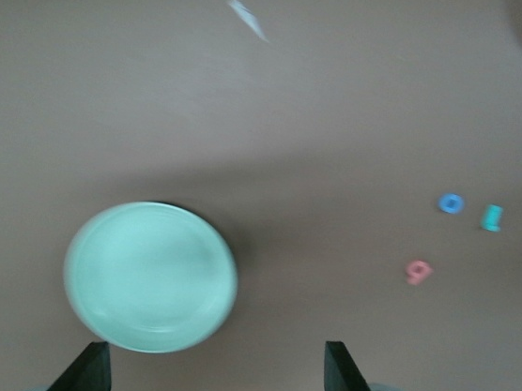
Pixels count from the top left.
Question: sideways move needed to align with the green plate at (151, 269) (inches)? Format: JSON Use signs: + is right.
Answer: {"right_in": -4.1}

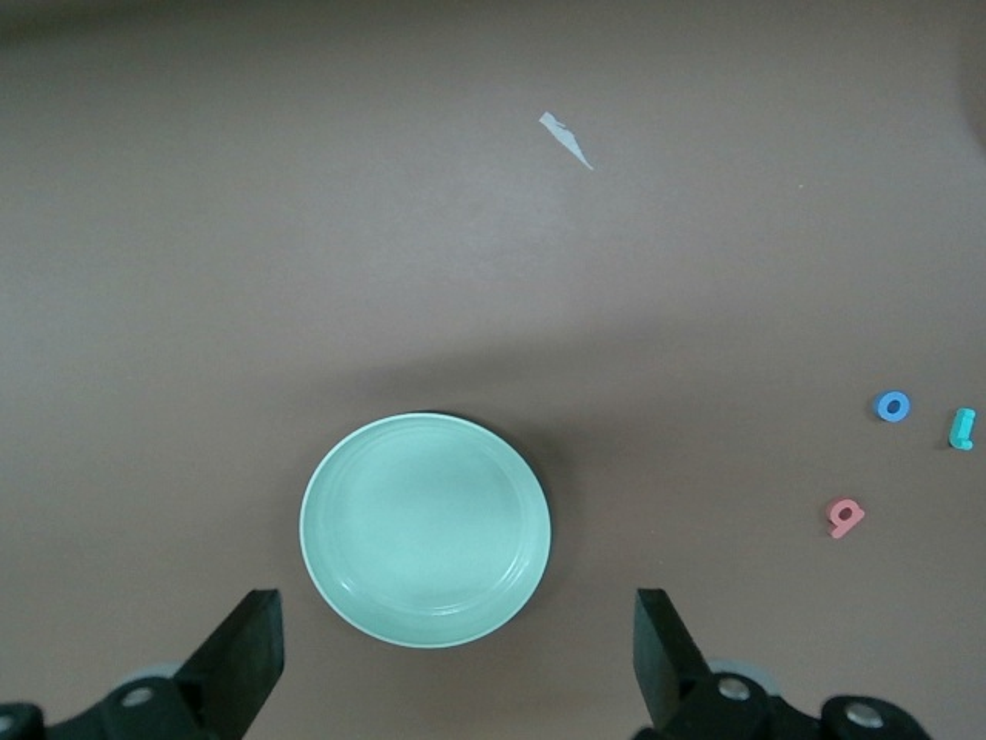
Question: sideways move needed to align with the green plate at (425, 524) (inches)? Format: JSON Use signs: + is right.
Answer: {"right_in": -1.9}

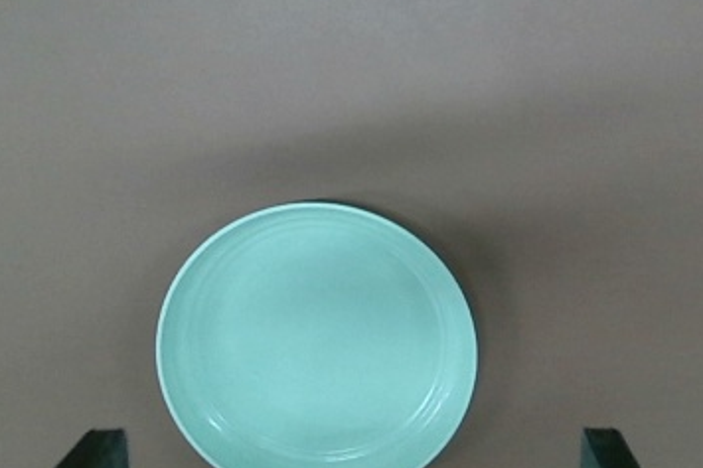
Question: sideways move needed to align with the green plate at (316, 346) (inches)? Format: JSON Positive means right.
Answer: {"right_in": -1.8}

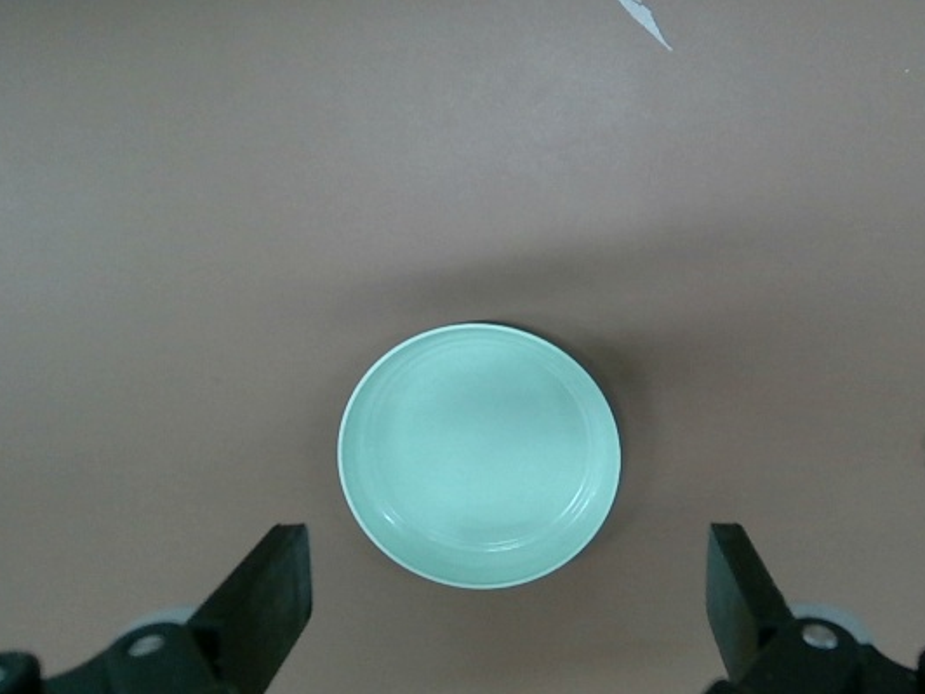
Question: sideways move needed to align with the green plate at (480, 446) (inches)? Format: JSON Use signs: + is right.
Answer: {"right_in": -1.7}

